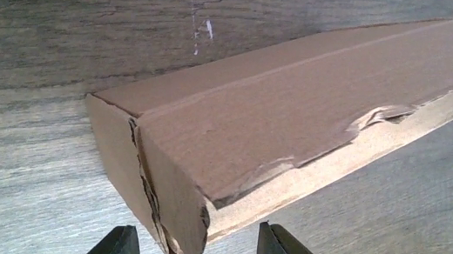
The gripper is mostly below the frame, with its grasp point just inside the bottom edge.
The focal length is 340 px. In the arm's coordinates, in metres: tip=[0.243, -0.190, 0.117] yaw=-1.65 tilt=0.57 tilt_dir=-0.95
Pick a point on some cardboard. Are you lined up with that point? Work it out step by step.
Cardboard: pixel (212, 145)
Going straight down, the gripper lands at: (197, 242)
Error right in the picture ~ 0.003 m
Error up in the picture ~ 0.028 m
Picture right, in the arm's axes = (cos(yaw), sin(yaw)) = (cos(-1.65), sin(-1.65)) = (-0.079, -0.997)
Picture up, in the arm's axes = (-sin(yaw), cos(yaw)) = (0.997, -0.079)
Move = error right * picture right + error up * picture up = 0.003 * (-0.079, -0.997) + 0.028 * (0.997, -0.079) = (0.028, -0.005) m
Target = tip + move = (0.243, -0.190) + (0.028, -0.005) = (0.271, -0.195) m
Length of the move = sqrt(0.028**2 + (-0.005)**2) = 0.028 m
Lined up (within 0.02 m)? 0.028 >= 0.02, so no
